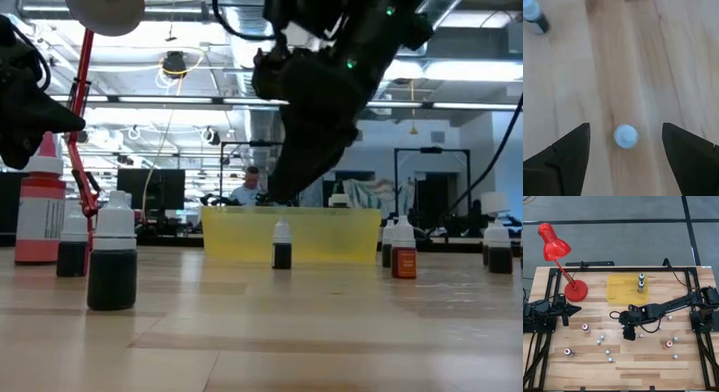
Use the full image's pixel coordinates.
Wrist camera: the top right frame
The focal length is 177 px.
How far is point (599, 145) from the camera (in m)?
0.17
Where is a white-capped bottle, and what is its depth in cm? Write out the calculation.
Location: (625, 135)
Opposite edges: (613, 136), (638, 136)
Apparent span = 638 − 613 = 25 px
True span ≈ 1.9 cm
Depth = focal length × true span / apparent span = 177 × 1.9 / 25 = 13.5 cm
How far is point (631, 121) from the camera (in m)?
0.17
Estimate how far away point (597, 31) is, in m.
0.19
